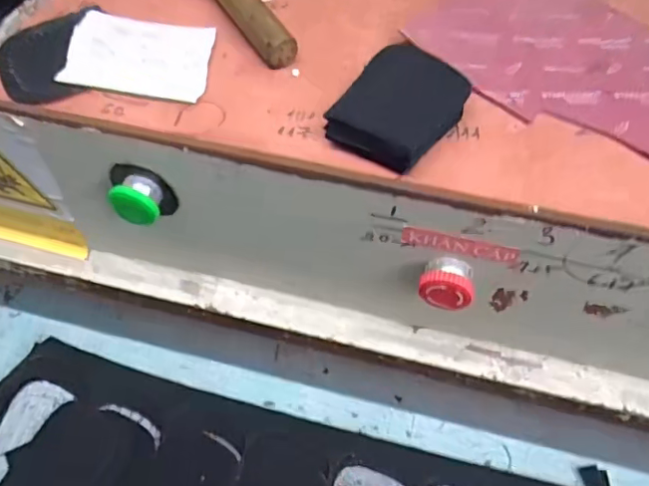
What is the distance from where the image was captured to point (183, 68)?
46.2cm

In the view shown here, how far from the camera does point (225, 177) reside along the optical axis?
1.801ft

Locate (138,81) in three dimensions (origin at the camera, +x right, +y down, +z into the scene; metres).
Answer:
(-0.147, -0.128, 0.450)

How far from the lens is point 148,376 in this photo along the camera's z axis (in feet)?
1.910

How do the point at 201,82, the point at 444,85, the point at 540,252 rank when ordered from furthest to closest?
1. the point at 201,82
2. the point at 444,85
3. the point at 540,252

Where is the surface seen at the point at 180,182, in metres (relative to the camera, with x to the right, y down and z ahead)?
(-0.136, -0.057, 0.543)

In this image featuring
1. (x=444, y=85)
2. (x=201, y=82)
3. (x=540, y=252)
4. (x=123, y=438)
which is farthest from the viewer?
(x=123, y=438)

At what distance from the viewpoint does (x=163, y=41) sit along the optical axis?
478mm

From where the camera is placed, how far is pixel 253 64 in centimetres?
46.8

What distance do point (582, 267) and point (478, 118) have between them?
5.15 inches

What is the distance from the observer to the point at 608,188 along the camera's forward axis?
0.384 metres

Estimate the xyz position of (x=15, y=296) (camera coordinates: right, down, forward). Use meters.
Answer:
(-0.351, 0.061, 0.648)

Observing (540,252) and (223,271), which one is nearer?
(540,252)

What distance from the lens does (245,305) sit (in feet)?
1.664

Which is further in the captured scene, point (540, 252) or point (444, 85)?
point (444, 85)

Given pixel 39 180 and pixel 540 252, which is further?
pixel 39 180

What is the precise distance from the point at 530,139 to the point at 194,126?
0.810ft

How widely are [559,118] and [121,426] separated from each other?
478 millimetres

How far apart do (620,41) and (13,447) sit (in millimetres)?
652

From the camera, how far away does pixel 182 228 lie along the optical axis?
21.80 inches

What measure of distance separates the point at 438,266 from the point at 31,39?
1.221ft

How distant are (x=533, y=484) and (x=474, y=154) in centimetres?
32.2

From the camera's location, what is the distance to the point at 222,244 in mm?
565
